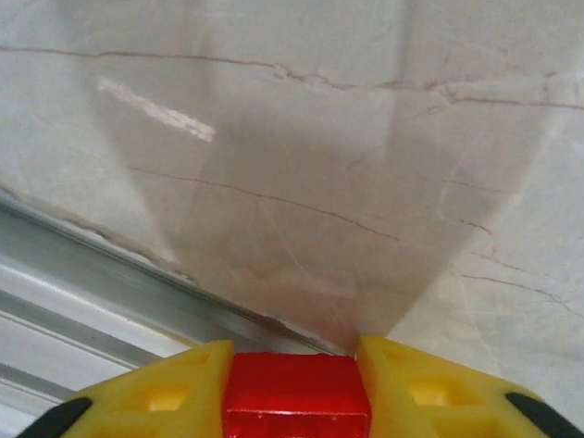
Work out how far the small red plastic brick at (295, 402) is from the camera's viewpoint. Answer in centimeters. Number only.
7.4
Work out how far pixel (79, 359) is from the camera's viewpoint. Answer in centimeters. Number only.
10.2
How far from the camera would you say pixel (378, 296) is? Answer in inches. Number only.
3.4
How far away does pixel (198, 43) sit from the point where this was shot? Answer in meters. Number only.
0.063
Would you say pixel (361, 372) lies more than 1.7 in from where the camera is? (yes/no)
Yes.
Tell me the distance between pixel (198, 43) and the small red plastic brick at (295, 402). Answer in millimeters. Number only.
71
